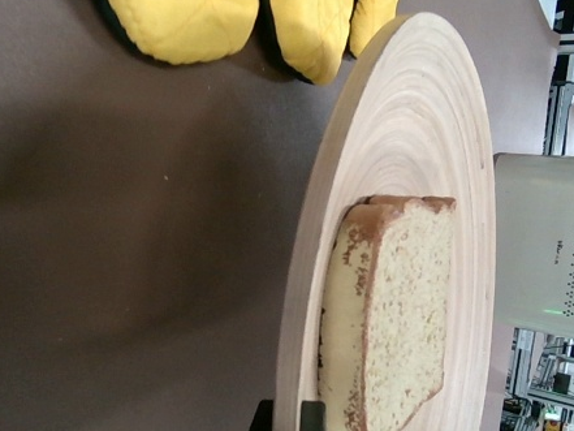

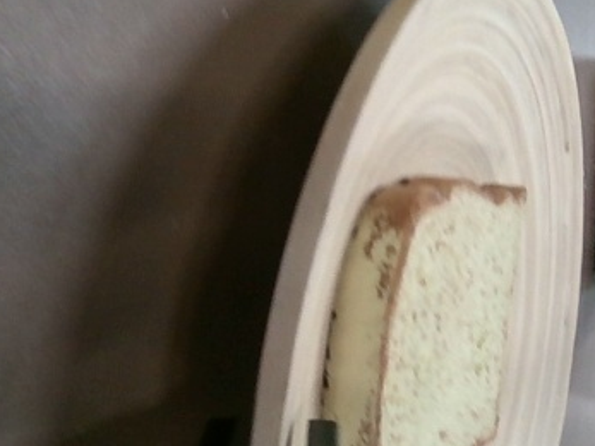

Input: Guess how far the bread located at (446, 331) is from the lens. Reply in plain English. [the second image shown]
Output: The camera is 22.0 cm from the bread located at (446, 331).
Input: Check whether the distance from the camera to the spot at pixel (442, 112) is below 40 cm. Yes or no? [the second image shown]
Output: yes
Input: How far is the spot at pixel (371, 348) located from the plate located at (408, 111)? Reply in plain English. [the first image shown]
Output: It comes to 10.7 cm.
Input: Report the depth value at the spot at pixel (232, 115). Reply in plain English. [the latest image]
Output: Somewhere near 18.4 cm.
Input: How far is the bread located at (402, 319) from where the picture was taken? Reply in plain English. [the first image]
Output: I'd say 19.1 cm.
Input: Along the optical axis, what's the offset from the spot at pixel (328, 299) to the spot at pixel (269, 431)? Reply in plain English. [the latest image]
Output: Around -3.2 cm, I think.
